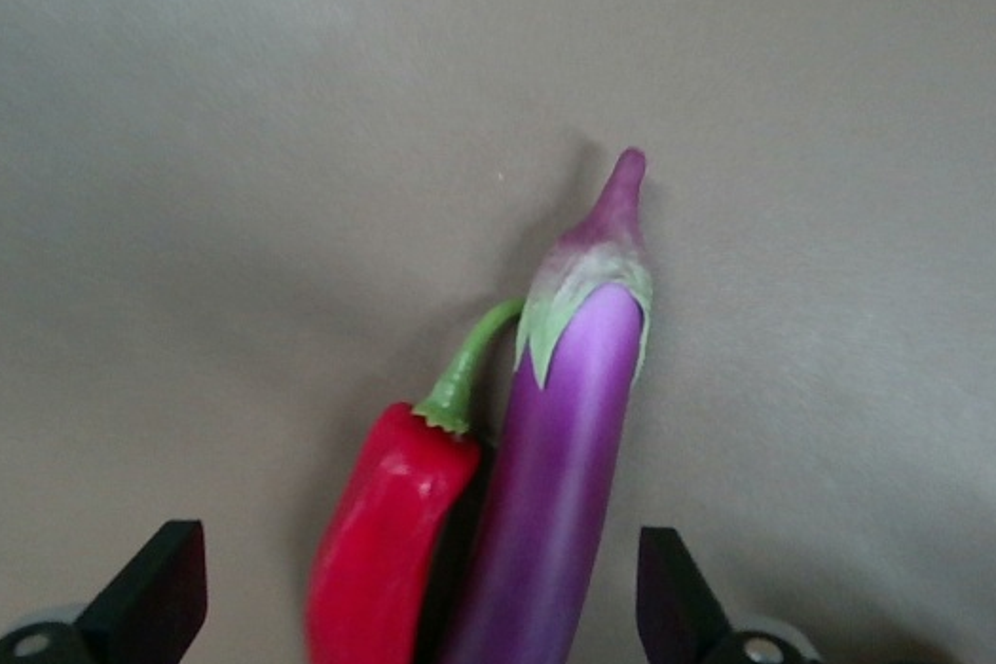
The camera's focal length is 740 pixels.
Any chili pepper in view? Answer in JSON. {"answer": true}
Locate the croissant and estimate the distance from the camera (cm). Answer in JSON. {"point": null, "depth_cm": null}
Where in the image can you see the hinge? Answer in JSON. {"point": null}
